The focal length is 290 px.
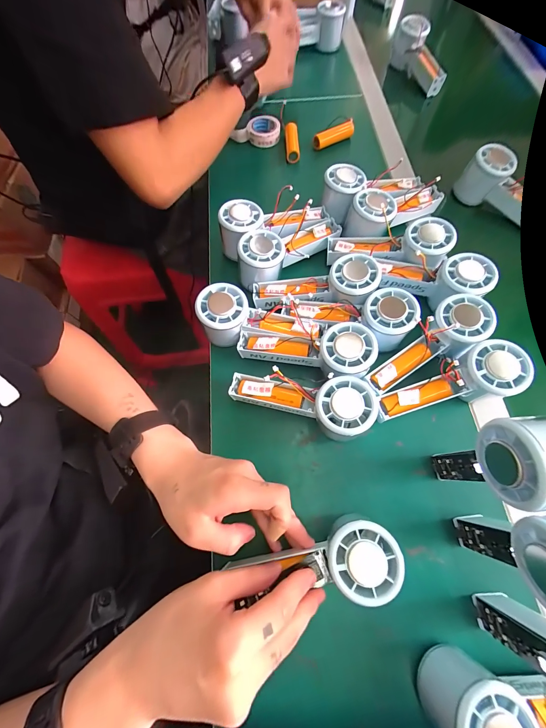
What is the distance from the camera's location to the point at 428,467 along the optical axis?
12.13 inches

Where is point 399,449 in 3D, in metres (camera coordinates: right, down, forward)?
(0.139, 0.094, 0.316)

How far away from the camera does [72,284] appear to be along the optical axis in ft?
2.192

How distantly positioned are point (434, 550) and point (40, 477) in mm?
397

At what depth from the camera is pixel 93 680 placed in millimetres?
198

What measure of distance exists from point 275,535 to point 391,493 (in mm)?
140

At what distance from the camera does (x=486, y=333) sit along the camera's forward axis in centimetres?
29.6

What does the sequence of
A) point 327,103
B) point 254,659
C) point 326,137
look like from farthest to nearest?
point 327,103
point 326,137
point 254,659

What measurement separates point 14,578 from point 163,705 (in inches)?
6.84

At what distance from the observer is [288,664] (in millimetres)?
257

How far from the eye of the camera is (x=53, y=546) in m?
0.290

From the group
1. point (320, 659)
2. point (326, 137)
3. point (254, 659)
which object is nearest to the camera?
point (254, 659)

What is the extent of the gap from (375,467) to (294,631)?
0.163 metres

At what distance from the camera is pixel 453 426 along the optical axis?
1.052ft

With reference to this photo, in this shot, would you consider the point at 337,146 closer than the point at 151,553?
No

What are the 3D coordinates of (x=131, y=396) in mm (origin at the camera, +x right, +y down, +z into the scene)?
(-152, 35, 309)

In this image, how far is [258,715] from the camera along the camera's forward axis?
0.243 meters

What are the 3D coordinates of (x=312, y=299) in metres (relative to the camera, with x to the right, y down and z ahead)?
(0.048, -0.077, 0.350)

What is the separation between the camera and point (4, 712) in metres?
0.238

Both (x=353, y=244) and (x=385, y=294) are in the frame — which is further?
(x=353, y=244)

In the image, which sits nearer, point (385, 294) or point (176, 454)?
point (176, 454)

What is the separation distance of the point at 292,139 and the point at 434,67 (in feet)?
1.258

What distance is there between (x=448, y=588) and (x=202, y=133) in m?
0.567
